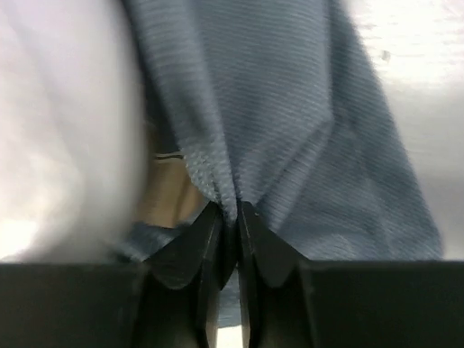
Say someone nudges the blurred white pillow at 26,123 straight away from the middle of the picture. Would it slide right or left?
left
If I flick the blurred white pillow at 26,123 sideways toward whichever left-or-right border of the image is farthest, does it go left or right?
right
